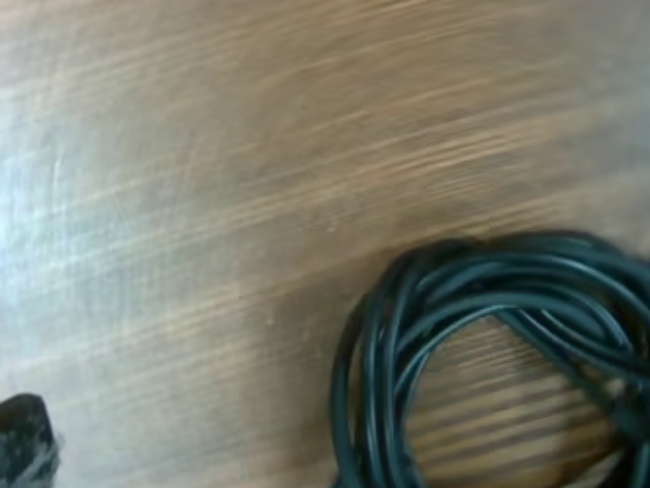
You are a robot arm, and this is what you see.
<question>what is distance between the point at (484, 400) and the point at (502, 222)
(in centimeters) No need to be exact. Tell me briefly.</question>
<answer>Best guess: 5 centimetres.</answer>
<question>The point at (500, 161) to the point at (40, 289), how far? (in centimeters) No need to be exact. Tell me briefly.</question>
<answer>I'd say 12 centimetres.</answer>
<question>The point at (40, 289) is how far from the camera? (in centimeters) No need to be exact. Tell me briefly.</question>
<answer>Depth: 16 centimetres.</answer>
